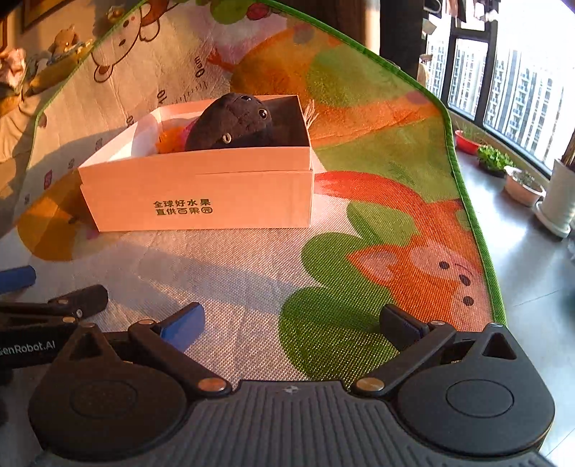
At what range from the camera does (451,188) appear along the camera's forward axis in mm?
257

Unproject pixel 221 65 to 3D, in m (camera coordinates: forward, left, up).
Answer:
(0.383, 0.121, 0.308)

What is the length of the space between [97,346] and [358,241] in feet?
0.588

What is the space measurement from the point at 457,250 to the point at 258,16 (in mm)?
451

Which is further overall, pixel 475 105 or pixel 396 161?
pixel 475 105

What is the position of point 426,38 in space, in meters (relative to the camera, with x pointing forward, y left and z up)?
(2.308, -1.701, 2.566)

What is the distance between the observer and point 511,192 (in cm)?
129.1

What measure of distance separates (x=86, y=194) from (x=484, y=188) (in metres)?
1.866

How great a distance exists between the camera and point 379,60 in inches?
12.69

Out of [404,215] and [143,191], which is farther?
[404,215]

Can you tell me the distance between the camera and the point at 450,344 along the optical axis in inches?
2.95

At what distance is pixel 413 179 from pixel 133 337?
0.965 feet

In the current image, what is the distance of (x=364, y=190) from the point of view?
25.4 centimetres

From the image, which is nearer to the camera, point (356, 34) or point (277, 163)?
point (277, 163)

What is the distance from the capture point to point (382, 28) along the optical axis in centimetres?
69.8

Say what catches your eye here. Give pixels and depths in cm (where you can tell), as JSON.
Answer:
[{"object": "red dish", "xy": [466, 142], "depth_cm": 171.7}, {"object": "pale cardboard box", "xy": [201, 190], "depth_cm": 18.3}, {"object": "beige bowl planter", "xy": [523, 189]}, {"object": "cartoon-print play mat", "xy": [359, 223], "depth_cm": 21.6}, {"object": "white plant pot", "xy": [559, 205]}, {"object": "tall dark-framed window", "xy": [510, 83]}]

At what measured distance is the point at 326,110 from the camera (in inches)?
14.21

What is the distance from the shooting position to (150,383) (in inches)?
2.02
